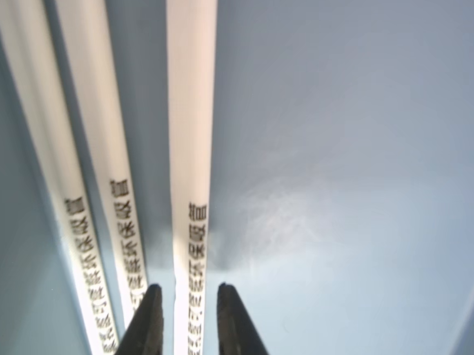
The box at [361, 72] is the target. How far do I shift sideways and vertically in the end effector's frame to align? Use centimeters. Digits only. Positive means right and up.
(4.5, 7.1)

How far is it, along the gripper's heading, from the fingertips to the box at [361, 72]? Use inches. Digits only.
0.5

